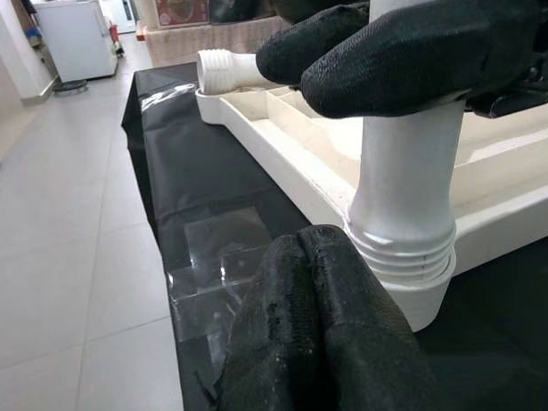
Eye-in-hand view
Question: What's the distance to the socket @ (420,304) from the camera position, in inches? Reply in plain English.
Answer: The socket @ (420,304) lies at roughly 6.3 inches from the camera.

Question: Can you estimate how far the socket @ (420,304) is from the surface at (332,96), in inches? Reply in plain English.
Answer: From the surface at (332,96) to the socket @ (420,304) it is 4.4 inches.

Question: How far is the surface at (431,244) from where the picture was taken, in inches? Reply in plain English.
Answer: In this image, the depth of the surface at (431,244) is roughly 5.8 inches.

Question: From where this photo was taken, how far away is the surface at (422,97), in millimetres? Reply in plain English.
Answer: The surface at (422,97) has a depth from the camera of 89 millimetres.

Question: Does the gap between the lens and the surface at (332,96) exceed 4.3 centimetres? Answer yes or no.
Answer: yes

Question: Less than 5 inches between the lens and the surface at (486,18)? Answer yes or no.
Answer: yes

